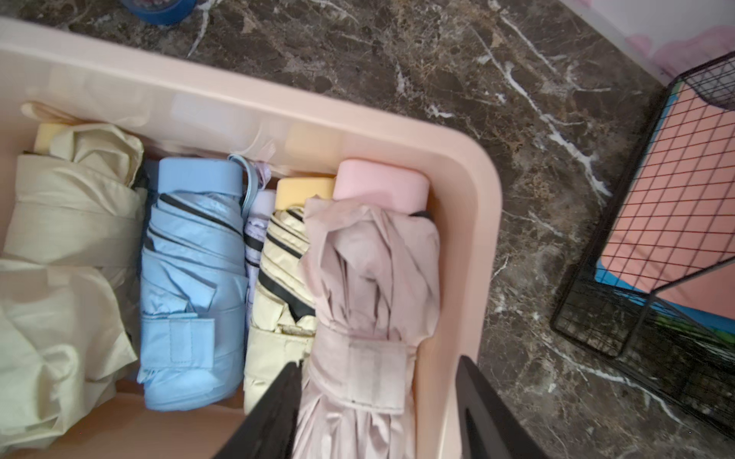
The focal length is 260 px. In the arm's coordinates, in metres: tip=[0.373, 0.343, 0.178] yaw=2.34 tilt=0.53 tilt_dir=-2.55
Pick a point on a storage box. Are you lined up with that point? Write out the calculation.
Storage box: pixel (190, 106)
Going straight down, the gripper lands at: (369, 348)
Offset right in the picture ~ -0.089 m
Offset up in the picture ~ 0.108 m
Picture right, in the arm's axes = (cos(yaw), sin(yaw)) = (cos(2.34), sin(2.34)) = (-0.696, 0.718)
Picture up, in the arm's axes = (-sin(yaw), cos(yaw)) = (-0.718, -0.696)
Move = offset right * picture right + offset up * picture up = -0.089 * (-0.696, 0.718) + 0.108 * (-0.718, -0.696) = (-0.016, -0.139) m
Target = tip + move = (0.373, 0.343) + (-0.016, -0.139) = (0.357, 0.204) m
Length of the move = sqrt((-0.016)**2 + (-0.139)**2) = 0.140 m
Lined up (within 0.02 m)? 0.140 >= 0.02, so no
